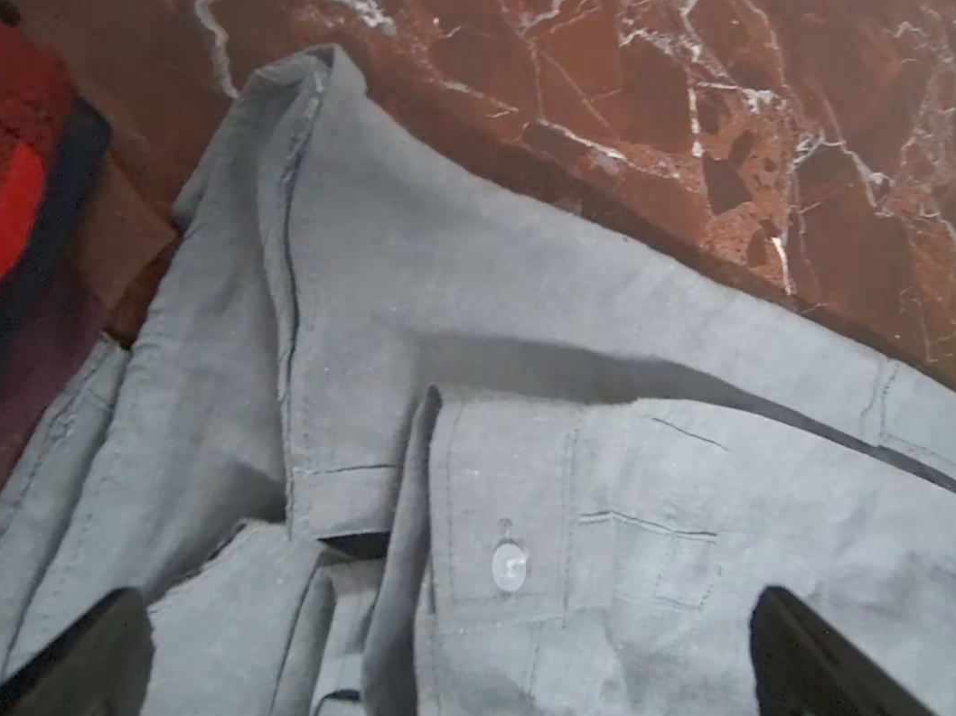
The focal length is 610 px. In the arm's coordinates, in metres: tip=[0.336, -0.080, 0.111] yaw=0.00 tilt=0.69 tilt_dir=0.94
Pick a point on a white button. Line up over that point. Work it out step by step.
White button: pixel (510, 557)
Spot straight below the gripper: (316, 500)
Offset right in the picture ≈ 0.055 m
Offset up in the picture ≈ -0.020 m
Picture right, in the arm's axes = (cos(yaw), sin(yaw)) = (cos(0.00), sin(0.00)) = (1.000, 0.000)
Picture up, in the arm's axes = (-sin(yaw), cos(yaw)) = (0.000, 1.000)
Move = offset right × picture right + offset up × picture up = 0.055 × (1.000, 0.000) + (-0.020) × (0.000, 1.000) = (0.055, -0.020) m
Goal = tip + move = (0.336, -0.080) + (0.055, -0.020) = (0.391, -0.100) m
Distance to move = √(0.055² + (-0.020)²) = 0.059 m
Lined up to begin with (within 0.02 m)? 0.059 ≥ 0.02, so no
